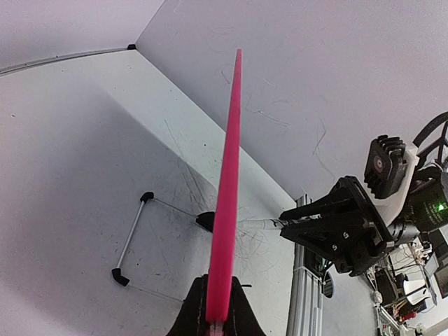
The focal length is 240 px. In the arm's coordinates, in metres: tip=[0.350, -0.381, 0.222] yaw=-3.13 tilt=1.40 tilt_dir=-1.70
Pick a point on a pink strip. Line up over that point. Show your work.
Pink strip: pixel (225, 227)
Spot straight below the gripper: (97, 329)
Gap right in the picture ~ -0.024 m (as if seen from straight overhead; perspective puts the point's pixel right of the landing spot)
Gap up in the picture ~ 0.002 m
Picture right, in the arm's axes = (cos(yaw), sin(yaw)) = (cos(-3.13), sin(-3.13)) = (-1.000, -0.012)
Picture up, in the arm's axes = (-sin(yaw), cos(yaw)) = (0.012, -1.000)
Move = gap right * picture right + gap up * picture up = -0.024 * (-1.000, -0.012) + 0.002 * (0.012, -1.000) = (0.024, -0.002) m
Target = tip + move = (0.350, -0.381) + (0.024, -0.002) = (0.374, -0.383) m
Length of the move = sqrt(0.024**2 + (-0.002)**2) = 0.024 m
Already lined up (within 0.02 m)? 0.024 >= 0.02, so no
